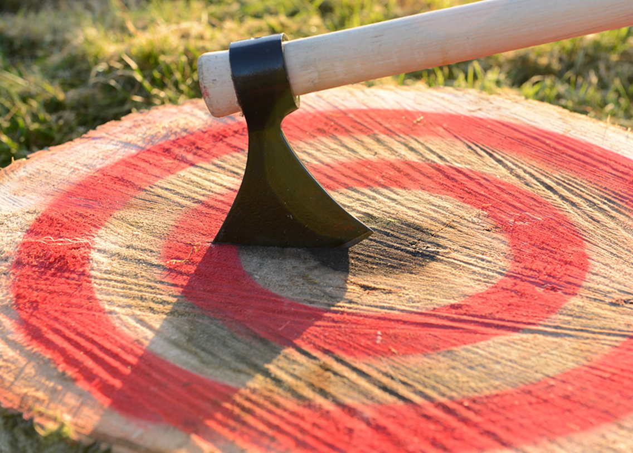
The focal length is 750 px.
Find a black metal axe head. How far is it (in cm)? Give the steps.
Location: (278, 167)
Edges: (247, 39), (298, 246)
Size in the image = √((298 - 247)² + (246 - 39)²) = 213 px
Real size ≈ 14.5 cm
Depth = focal length × real size / size in the image = 750 × 14.5 / 213 = 51.1 cm
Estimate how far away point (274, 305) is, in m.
0.470
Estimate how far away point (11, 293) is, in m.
0.477
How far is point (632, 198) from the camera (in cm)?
54.6
